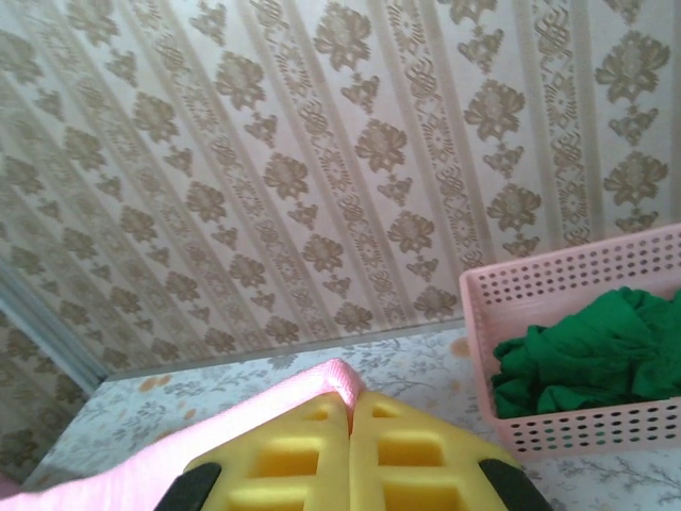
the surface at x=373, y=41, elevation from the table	41 cm
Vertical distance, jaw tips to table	38 cm
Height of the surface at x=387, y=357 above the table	0 cm
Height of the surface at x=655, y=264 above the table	4 cm
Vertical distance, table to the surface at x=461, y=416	0 cm
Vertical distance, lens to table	45 cm
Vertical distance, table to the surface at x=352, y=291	8 cm
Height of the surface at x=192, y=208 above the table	29 cm
